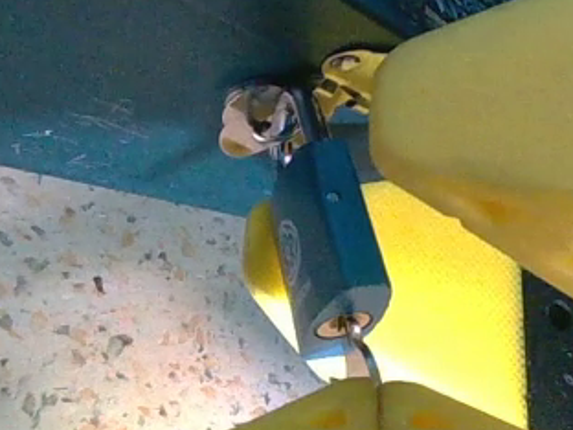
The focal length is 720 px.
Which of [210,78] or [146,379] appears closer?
[210,78]

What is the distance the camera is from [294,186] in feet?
0.35

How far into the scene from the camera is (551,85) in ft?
0.23

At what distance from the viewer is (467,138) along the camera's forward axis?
0.234ft

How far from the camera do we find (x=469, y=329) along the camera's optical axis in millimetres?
131

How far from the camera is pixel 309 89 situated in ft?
0.36

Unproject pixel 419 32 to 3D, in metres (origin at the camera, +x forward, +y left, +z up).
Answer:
(0.109, -0.021, 0.029)

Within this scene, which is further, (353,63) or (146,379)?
(146,379)

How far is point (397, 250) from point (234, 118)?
1.48 inches

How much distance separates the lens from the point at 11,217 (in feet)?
0.44

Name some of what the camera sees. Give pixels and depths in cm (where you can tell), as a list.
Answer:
- thin dark-grey metal key (371, 366)
- small bluish metal padlock (325, 256): 9.9 cm

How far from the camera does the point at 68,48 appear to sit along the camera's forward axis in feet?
0.32

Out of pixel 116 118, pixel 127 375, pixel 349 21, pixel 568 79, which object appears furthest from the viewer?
pixel 127 375

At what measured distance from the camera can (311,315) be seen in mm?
103

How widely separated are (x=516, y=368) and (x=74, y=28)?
97 millimetres

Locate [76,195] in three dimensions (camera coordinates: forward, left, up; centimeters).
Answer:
(14.6, 4.1, 0.4)
